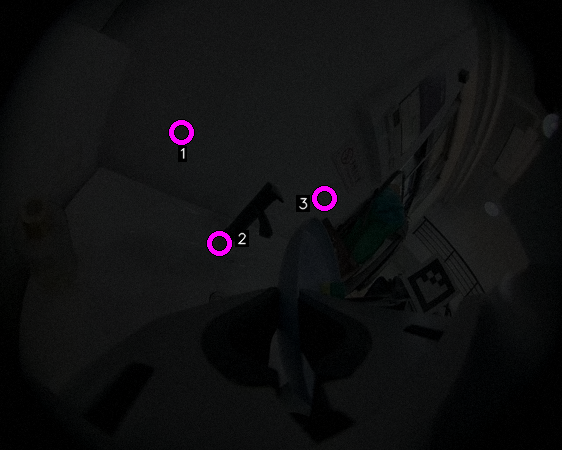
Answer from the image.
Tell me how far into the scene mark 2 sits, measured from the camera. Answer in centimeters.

31.3cm

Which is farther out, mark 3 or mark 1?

mark 3

